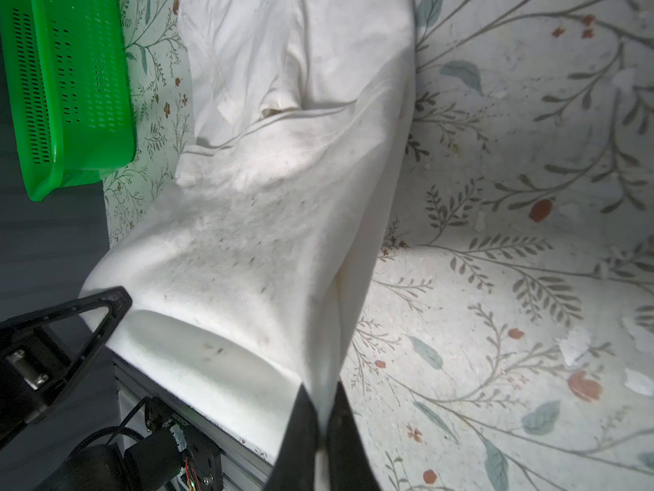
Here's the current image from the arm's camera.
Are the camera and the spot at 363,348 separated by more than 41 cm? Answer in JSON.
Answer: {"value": false}
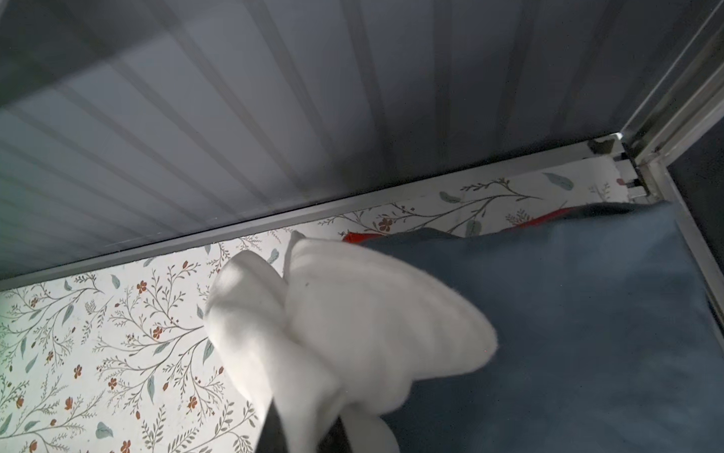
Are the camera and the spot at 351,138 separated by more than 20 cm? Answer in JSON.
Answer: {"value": true}
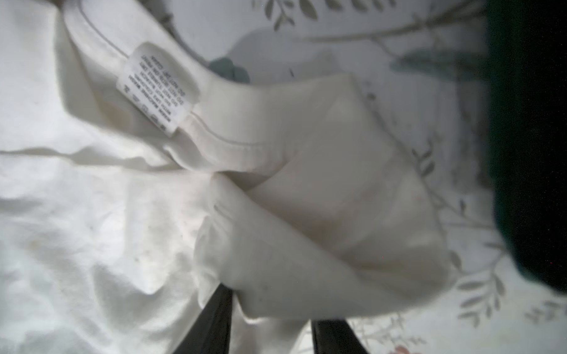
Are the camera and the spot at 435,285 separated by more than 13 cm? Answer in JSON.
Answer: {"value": false}
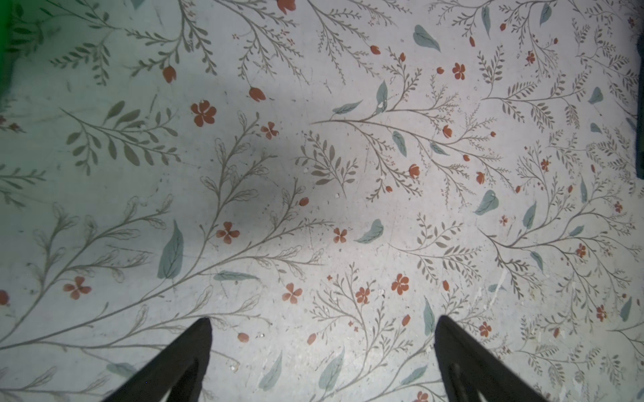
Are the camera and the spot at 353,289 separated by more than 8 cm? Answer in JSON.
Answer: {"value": true}
